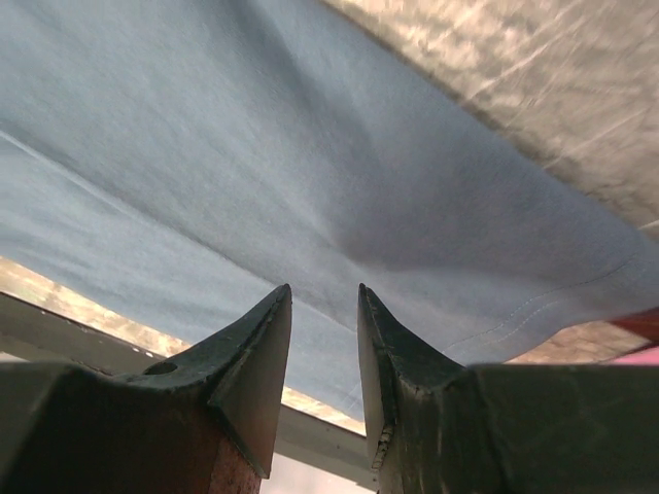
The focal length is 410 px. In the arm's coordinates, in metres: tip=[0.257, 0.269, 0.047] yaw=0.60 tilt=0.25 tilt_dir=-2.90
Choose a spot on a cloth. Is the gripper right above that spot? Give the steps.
Cloth: at (309, 153)
Where the gripper would land: (341, 241)
Error right in the image ≈ -0.011 m
Error up in the image ≈ 0.040 m
Image right, in the arm's axes = (cos(yaw), sin(yaw)) = (cos(0.60), sin(0.60)) = (0.825, 0.565)
Image up, in the arm's axes = (-sin(yaw), cos(yaw)) = (-0.565, 0.825)
Move = error right · image right + error up · image up = -0.011 · (0.825, 0.565) + 0.040 · (-0.565, 0.825) = (-0.032, 0.027) m
Target = tip + move = (0.257, 0.269) + (-0.032, 0.027) = (0.225, 0.296) m
Length of the move = √((-0.032)² + 0.027²) = 0.042 m
Lined up (within 0.02 m)? 0.042 ≥ 0.02, so no
